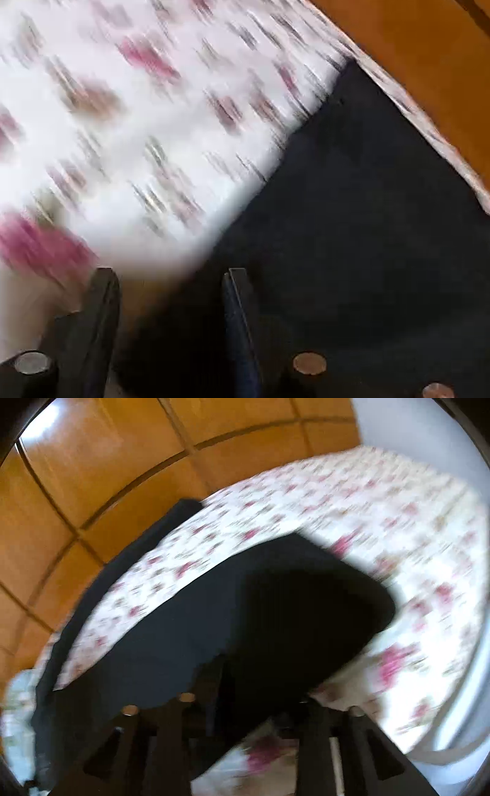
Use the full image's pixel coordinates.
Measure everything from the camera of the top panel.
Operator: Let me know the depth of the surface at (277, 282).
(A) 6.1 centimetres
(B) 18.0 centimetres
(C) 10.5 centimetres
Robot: (B)
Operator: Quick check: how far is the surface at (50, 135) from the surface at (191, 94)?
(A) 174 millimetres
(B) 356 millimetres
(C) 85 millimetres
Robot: (C)
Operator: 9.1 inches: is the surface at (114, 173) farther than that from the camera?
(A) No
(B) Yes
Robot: (A)
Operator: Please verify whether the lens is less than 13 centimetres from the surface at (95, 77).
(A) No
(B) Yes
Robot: (A)
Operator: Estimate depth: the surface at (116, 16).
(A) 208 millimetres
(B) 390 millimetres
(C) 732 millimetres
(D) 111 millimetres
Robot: (A)
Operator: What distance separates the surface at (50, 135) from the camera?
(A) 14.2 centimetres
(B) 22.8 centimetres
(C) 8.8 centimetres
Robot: (A)
